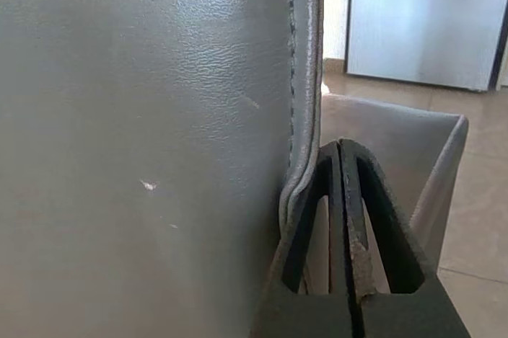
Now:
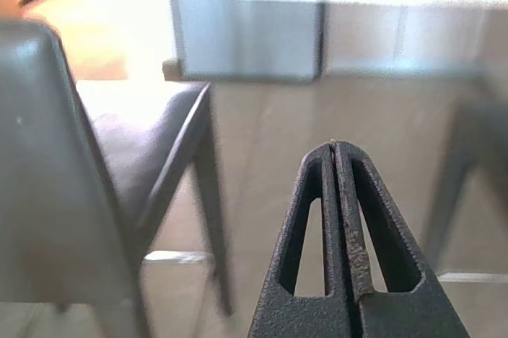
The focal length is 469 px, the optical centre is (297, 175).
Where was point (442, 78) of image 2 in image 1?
out of view
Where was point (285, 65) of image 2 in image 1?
[457, 71]
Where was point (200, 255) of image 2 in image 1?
hidden
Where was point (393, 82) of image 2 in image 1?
out of view
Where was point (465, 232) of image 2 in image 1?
out of view
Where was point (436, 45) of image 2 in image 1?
out of view
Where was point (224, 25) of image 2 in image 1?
[399, 24]
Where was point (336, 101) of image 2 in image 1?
out of view
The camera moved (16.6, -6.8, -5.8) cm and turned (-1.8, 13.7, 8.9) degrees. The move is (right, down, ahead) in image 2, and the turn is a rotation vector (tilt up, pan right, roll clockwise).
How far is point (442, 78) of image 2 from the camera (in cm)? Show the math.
Same point in image 1: out of view, so can't triangulate
Estimated depth ≈ 218.9 cm
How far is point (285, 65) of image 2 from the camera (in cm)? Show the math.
Same point in image 1: (457, 71)
Lens distortion: small
Without the rotation = (457, 71) rotated by (1.8, -13.7, -8.9) degrees = (322, 46)
Parallax in x = 322 − 285 = 37 px
Pixels from centre = 322 − 297 = 25 px
Depth = (focal length × move right − pixels from centre × move ahead) ÷ parallax = (469 × 16.6 − 25 × (-5.8)) ÷ 37 = (7785.4 − (-145)) ÷ 37 = 7930.4 ÷ 37 = 214.3 cm
